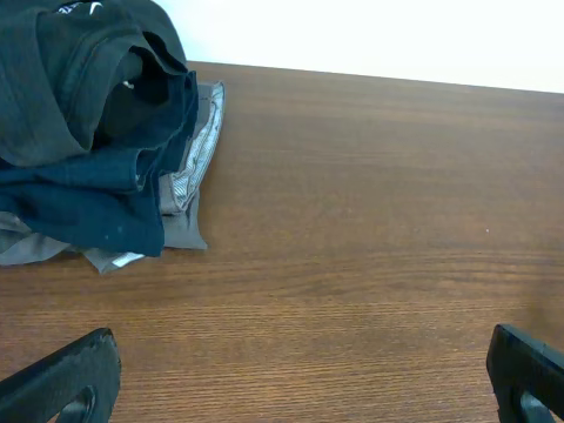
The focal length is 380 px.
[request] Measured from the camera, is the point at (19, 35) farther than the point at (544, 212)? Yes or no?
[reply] no
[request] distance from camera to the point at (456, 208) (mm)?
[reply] 380mm
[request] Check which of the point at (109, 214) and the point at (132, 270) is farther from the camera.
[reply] the point at (132, 270)
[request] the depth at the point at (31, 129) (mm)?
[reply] 222mm
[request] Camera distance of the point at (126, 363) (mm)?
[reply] 237mm
